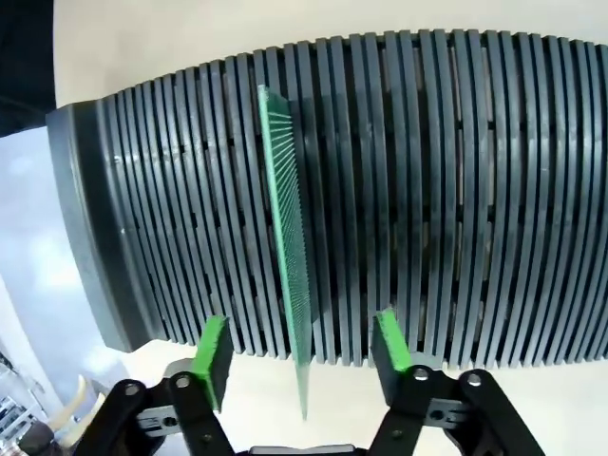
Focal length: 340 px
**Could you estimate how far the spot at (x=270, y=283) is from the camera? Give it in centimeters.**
19.3

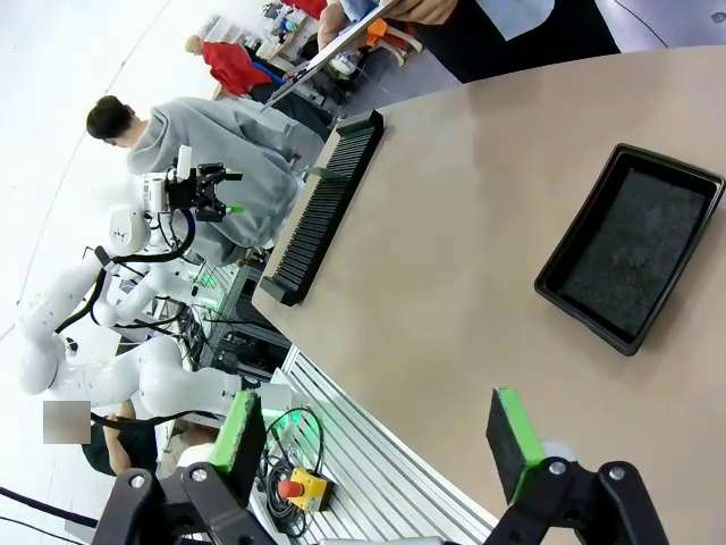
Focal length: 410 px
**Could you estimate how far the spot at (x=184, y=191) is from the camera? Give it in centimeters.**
78.5

